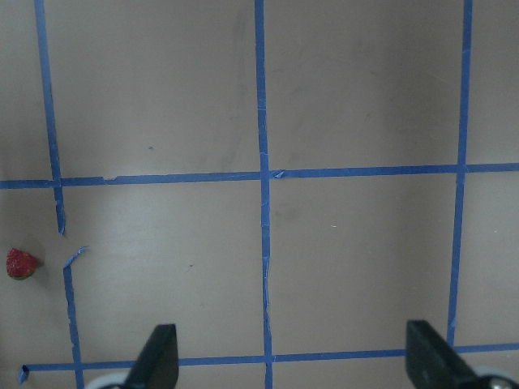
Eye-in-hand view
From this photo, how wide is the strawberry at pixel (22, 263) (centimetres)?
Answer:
3.2 centimetres
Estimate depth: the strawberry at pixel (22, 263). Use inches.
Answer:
16.8 inches
